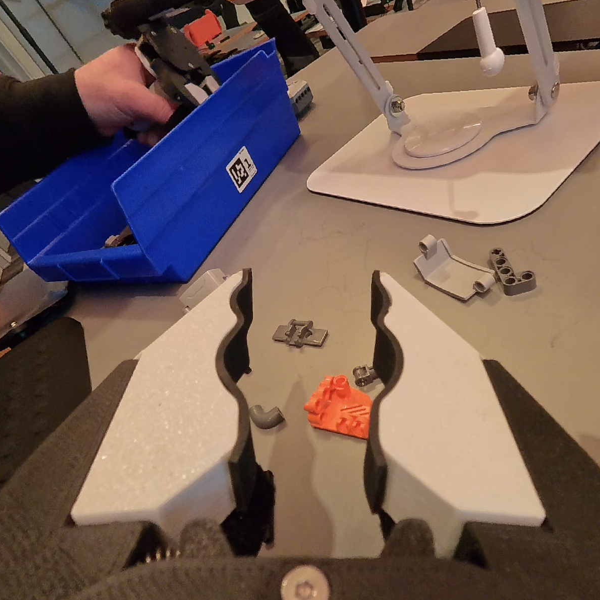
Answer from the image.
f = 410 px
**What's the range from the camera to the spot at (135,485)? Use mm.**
Approximately 65 millimetres.

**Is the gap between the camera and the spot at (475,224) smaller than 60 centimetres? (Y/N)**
Y.

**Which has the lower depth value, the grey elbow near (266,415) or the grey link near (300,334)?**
The grey elbow is closest.

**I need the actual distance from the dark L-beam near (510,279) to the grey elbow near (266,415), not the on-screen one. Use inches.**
The distance is about 5.7 inches.

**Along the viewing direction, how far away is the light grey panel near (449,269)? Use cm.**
Somewhere near 23.7 centimetres.

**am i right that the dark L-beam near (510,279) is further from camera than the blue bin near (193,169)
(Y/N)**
N.

